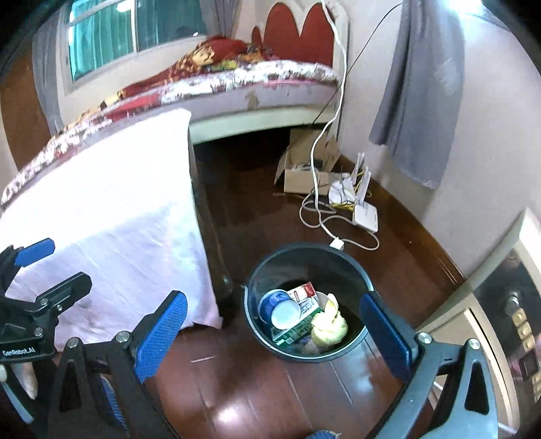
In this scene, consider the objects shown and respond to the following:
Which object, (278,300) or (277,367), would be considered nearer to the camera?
(278,300)

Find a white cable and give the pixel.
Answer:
(321, 219)

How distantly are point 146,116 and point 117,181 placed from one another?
501 millimetres

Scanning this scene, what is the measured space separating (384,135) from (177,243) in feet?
2.230

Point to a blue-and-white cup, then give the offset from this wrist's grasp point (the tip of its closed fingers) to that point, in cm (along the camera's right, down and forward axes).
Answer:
(267, 309), offset (-1.2, 12.0, 28.0)

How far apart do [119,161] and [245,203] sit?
1.959 feet

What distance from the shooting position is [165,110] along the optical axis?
1.955 ft

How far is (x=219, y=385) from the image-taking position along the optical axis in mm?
428

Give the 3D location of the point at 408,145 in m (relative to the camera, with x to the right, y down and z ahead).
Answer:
(0.391, -0.251, 0.464)

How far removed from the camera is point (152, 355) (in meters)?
0.068

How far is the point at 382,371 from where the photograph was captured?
42.7 centimetres

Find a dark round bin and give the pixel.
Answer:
(306, 351)

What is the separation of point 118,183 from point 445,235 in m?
0.959

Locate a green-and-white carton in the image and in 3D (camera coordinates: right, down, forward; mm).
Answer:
(303, 320), at (64, 185, 411)

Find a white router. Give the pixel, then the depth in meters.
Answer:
(363, 209), 0.788 meters

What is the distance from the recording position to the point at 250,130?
2.687 feet

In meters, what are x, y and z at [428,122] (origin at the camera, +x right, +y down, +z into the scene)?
(0.409, -0.290, 0.372)

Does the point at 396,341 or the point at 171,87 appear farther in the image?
the point at 171,87

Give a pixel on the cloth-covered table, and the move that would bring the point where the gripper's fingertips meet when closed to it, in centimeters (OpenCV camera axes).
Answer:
(112, 216), offset (-23.1, -6.1, 10.3)

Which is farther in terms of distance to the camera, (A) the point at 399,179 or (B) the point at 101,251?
(A) the point at 399,179

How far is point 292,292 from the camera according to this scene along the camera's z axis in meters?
0.500

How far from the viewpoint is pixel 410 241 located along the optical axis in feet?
2.386

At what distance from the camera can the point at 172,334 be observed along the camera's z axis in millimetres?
89
